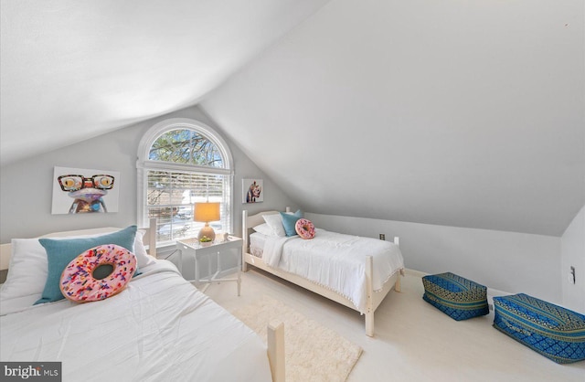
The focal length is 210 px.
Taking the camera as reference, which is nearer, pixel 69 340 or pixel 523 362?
pixel 69 340

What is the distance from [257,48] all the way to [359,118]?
114cm

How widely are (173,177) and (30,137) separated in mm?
1444

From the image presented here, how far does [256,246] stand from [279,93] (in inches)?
87.1

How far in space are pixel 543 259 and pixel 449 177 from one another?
147 cm

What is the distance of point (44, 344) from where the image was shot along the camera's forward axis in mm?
904

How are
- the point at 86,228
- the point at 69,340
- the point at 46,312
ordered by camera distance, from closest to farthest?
the point at 69,340 < the point at 46,312 < the point at 86,228

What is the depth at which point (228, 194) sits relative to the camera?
3.33m

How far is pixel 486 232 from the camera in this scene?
270cm

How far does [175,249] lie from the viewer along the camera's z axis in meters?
2.69

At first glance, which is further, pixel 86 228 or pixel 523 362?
pixel 86 228

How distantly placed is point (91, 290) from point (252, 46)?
6.49 ft

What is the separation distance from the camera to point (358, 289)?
6.54ft

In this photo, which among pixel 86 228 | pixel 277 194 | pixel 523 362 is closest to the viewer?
pixel 523 362

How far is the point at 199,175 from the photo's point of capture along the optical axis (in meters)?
3.03

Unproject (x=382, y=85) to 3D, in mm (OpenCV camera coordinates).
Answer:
(773, -906, 1770)

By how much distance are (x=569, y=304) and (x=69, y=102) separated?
452 cm

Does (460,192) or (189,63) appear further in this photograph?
(460,192)

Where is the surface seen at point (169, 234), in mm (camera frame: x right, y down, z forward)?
(-1648, 582, 2764)

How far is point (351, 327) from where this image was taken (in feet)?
6.72

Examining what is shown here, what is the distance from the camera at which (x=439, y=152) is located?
2072mm

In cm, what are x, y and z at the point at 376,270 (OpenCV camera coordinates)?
(85, 81, 209)

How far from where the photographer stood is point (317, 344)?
5.89 ft
